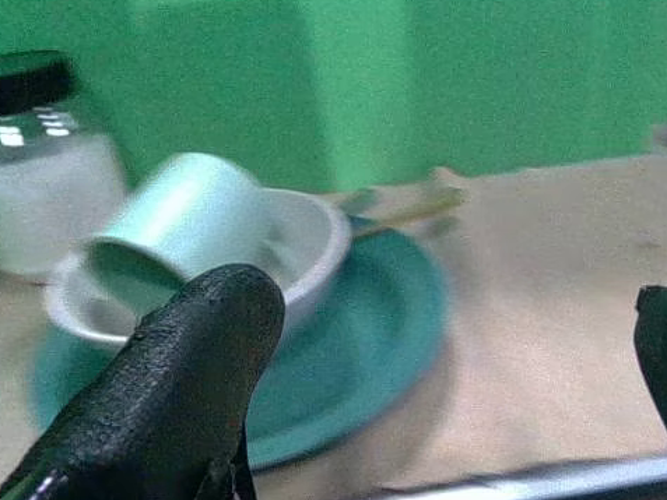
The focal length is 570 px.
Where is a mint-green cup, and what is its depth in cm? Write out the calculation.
Location: (197, 218)
Edges: (118, 299), (252, 176)
Size in the image = √((252 − 118)² + (299 − 176)²) = 182 px
Actual size ≈ 10.1 cm
Depth = focal length × actual size / size in the image = 570 × 10.1 / 182 = 31.6 cm
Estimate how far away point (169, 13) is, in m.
0.441
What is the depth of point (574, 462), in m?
0.265
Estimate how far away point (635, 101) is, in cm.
52.5
